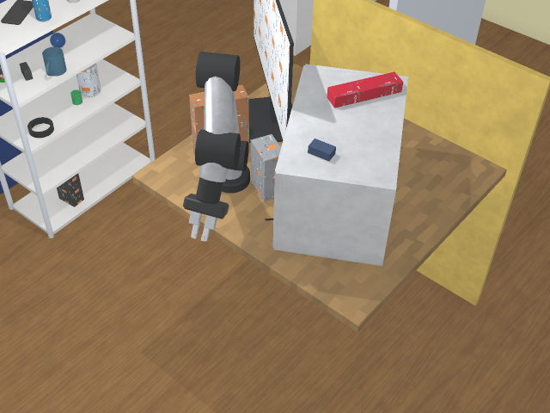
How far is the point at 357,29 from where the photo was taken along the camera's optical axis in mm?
2561

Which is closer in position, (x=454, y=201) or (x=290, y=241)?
(x=290, y=241)

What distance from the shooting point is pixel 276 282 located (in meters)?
2.991

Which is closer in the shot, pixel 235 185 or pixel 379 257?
pixel 379 257

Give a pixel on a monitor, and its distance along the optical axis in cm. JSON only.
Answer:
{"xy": [274, 70], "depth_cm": 222.5}

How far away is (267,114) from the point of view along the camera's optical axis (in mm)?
2483

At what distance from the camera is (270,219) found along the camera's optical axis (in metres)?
2.164

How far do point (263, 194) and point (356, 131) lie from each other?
1.153 ft

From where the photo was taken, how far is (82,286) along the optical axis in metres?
2.961

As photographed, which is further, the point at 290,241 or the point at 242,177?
the point at 242,177

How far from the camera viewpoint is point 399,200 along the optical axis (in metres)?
2.234

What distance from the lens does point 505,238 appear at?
3.175m

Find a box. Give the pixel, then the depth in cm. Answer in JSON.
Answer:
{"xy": [364, 89], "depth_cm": 207.4}

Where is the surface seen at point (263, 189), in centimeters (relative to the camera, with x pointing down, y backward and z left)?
(-4.7, -219.1, 3.3)

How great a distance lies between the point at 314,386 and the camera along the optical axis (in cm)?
267.2

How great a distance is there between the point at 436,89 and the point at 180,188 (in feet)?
2.895

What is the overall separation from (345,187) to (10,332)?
154.2 cm

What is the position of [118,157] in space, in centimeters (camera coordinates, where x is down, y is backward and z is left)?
(-22.0, -345.8, 69.9)

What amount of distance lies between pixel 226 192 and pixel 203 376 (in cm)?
78.6
